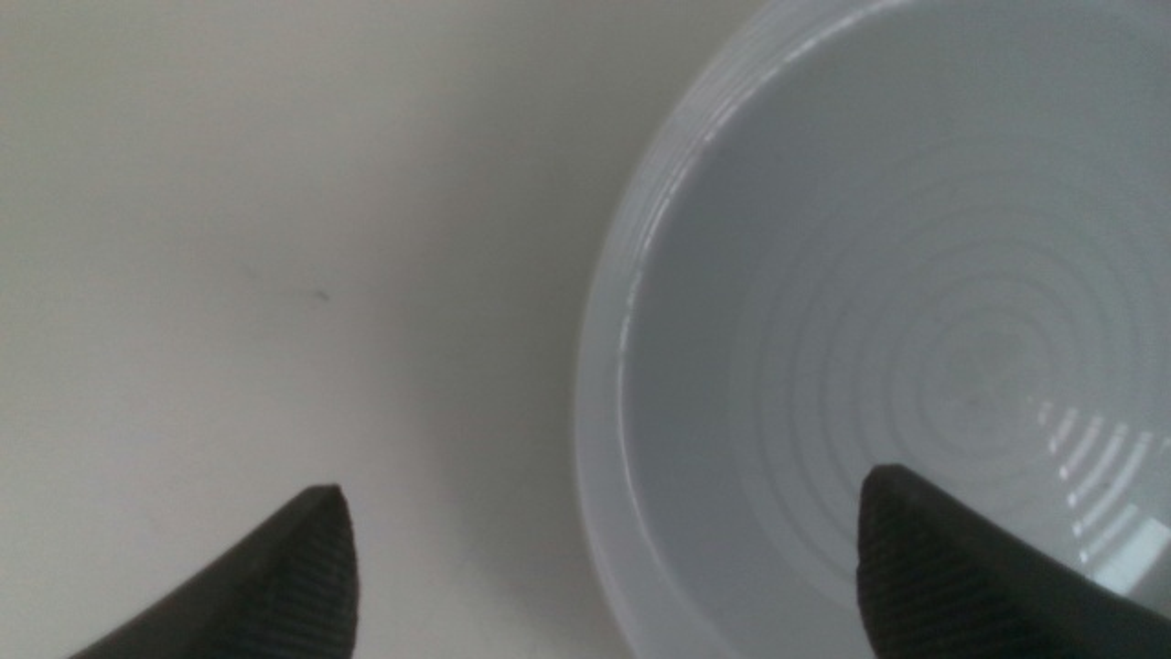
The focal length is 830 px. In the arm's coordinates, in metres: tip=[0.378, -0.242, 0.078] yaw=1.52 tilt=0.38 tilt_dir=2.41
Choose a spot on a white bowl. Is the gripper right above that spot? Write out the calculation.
White bowl: at (880, 299)
Going straight down, the gripper lands at: (547, 470)
Offset right in the image ~ 0.070 m
Offset up in the image ~ 0.032 m
Image right, in the arm's axes = (cos(yaw), sin(yaw)) = (cos(1.52), sin(1.52)) = (0.051, 0.999)
Image up, in the arm's axes = (-sin(yaw), cos(yaw)) = (-0.999, 0.051)
Move = offset right * image right + offset up * image up = 0.070 * (0.051, 0.999) + 0.032 * (-0.999, 0.051) = (-0.028, 0.072) m
Target = tip + move = (0.378, -0.242) + (-0.028, 0.072) = (0.350, -0.170) m
Distance to move = sqrt((-0.028)**2 + 0.072**2) = 0.077 m
Lined up (within 0.02 m)? 0.077 >= 0.02, so no
